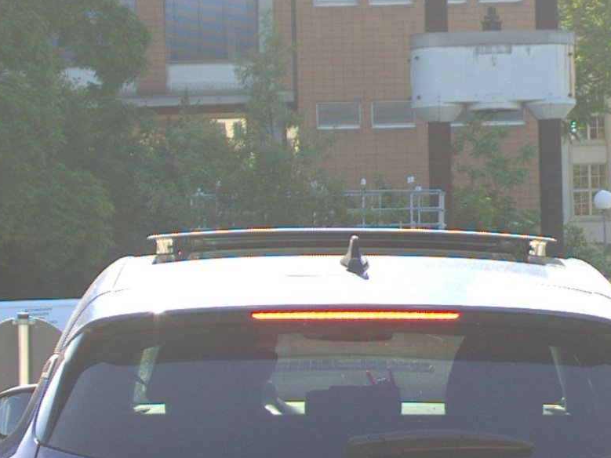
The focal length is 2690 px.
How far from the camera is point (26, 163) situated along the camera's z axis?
55030 mm

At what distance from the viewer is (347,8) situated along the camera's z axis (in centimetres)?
7970

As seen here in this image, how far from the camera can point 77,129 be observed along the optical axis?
175 feet

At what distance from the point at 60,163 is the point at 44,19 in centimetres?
323

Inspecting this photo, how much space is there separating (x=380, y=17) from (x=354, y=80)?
6.55ft

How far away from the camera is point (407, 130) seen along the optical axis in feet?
261

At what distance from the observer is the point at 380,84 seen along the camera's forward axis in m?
79.6

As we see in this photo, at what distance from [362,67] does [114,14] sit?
2091cm

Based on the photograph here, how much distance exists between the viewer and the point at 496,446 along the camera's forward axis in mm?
4868

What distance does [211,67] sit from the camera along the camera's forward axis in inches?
3152

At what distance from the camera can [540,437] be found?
4937mm

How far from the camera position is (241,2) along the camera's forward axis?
263ft

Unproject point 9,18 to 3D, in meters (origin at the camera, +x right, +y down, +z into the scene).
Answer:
(-5.89, -4.17, 54.15)

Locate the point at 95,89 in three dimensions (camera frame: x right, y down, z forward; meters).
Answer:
(-5.00, -3.30, 64.51)

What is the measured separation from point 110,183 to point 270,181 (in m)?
14.1

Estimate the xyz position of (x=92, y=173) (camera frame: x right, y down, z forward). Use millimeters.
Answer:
(-4313, -1107, 54851)
